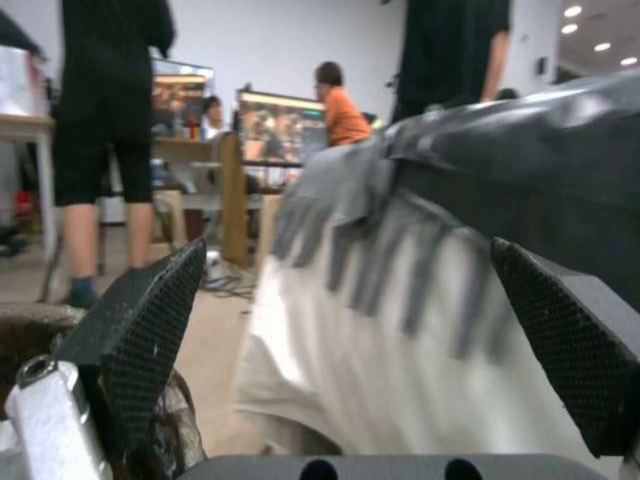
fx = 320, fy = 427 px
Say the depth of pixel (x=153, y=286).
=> 0.09 metres
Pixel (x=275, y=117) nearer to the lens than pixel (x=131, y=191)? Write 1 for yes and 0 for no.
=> 0
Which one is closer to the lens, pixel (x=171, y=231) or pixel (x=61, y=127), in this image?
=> pixel (x=61, y=127)
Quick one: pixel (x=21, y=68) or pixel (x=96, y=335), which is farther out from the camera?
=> pixel (x=21, y=68)
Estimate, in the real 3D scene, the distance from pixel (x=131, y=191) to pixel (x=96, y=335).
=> 1.55 metres
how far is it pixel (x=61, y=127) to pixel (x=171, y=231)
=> 0.62 metres
